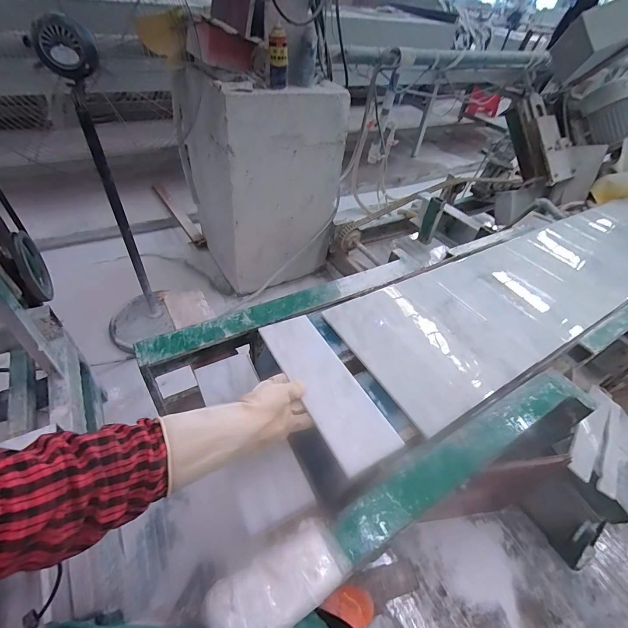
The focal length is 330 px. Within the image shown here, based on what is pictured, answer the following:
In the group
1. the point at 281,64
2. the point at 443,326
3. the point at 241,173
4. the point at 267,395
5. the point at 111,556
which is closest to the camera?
the point at 267,395

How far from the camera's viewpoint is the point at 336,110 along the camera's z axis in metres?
1.34

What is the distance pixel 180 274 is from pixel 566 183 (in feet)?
6.02

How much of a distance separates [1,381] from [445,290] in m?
1.39

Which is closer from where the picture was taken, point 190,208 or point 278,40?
point 278,40

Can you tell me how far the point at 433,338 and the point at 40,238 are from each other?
2.21 meters

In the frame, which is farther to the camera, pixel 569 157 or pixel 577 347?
pixel 569 157

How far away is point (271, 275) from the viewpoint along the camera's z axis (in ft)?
5.61

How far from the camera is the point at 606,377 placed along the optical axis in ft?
3.38

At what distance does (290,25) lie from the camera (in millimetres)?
1185

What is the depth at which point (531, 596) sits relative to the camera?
96.8cm

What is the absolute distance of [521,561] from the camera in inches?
40.54

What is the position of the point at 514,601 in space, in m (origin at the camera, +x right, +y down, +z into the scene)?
(0.581, 0.835, 0.958)

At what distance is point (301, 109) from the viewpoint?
1276 mm

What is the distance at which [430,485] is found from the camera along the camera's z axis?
0.48m

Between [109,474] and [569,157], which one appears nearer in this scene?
[109,474]

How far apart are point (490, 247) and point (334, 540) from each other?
83.2cm

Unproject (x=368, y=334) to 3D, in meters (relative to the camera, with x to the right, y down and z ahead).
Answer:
(0.107, 0.040, 0.642)

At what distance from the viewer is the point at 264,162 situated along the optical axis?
1.32m

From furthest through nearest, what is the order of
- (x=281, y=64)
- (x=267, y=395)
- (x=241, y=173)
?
(x=241, y=173), (x=281, y=64), (x=267, y=395)

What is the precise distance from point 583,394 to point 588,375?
1.782 feet

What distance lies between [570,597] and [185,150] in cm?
208.6

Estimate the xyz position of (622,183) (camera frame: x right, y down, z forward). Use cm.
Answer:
(108.8, -46.0, 116.5)
